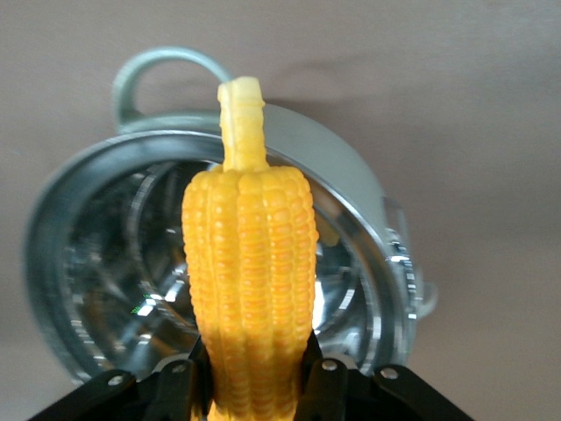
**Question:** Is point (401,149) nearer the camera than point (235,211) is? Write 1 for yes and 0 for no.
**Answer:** 0

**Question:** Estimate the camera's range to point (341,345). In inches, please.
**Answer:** 8.8

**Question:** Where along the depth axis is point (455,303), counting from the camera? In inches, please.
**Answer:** 12.5

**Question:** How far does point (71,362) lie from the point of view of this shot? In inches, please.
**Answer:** 8.8

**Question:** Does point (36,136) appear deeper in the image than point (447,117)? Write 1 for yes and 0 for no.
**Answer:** 1

